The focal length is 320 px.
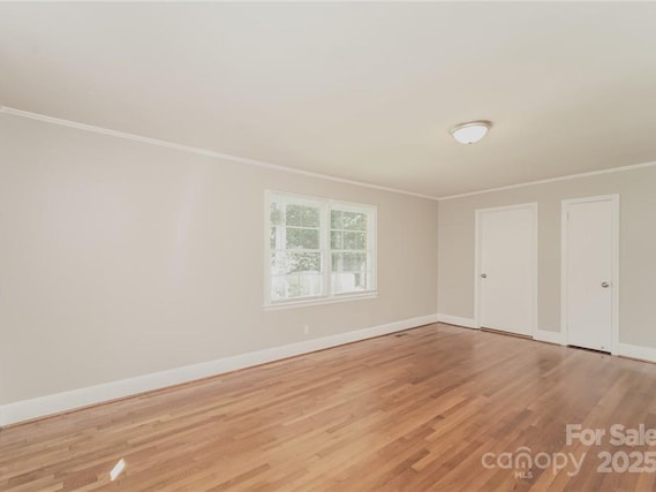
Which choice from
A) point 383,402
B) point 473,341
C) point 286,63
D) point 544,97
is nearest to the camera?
point 286,63

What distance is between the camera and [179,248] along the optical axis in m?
3.36

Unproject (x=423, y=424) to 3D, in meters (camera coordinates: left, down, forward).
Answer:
(-0.77, 1.45, 2.62)

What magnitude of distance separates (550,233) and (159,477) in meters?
5.81

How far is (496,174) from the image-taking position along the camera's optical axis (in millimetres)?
4801

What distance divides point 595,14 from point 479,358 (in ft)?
12.5

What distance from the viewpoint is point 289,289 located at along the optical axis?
4365 millimetres

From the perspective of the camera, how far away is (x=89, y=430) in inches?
95.8

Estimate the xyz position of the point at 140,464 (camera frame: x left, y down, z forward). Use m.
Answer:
(1.24, 1.45, 2.06)

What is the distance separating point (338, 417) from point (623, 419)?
2389mm

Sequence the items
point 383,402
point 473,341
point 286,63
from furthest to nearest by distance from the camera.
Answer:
1. point 473,341
2. point 383,402
3. point 286,63

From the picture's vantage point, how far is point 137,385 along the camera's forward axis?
10.1 feet

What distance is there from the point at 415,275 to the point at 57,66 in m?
5.64

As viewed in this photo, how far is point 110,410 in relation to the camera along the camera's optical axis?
2748 mm

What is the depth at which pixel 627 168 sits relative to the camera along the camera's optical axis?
4.48 m

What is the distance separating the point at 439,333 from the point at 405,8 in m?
5.14

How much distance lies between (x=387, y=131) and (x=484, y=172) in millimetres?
2281

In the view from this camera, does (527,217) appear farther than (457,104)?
Yes

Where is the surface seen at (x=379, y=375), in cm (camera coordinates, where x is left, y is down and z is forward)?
(-59, 148, 369)

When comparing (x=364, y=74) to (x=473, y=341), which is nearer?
(x=364, y=74)

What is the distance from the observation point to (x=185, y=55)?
1.87 meters

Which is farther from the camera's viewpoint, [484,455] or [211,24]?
[484,455]

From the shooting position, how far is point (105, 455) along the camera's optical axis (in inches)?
84.1
